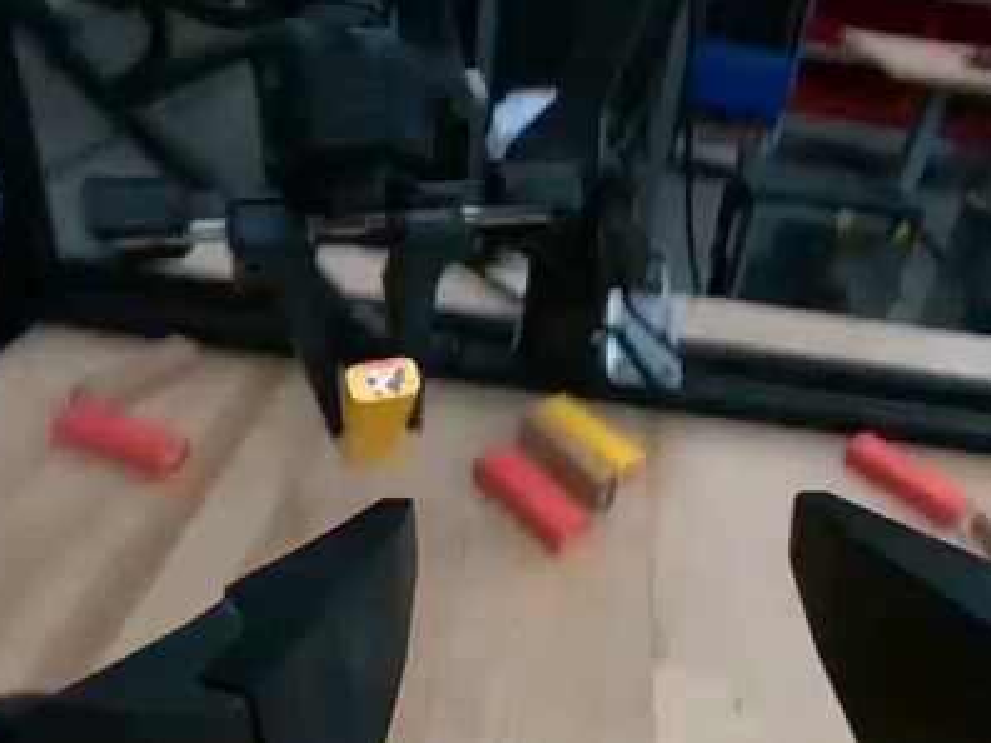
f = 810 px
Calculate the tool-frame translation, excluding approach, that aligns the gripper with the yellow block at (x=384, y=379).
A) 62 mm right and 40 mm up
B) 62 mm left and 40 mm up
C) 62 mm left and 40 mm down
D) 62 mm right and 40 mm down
C
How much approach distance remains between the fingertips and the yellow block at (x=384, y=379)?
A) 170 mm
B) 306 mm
A
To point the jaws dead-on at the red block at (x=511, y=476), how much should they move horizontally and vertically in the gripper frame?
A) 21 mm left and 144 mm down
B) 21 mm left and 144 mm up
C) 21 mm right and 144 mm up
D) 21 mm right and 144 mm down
A
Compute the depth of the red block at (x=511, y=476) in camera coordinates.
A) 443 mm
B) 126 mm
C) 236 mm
A
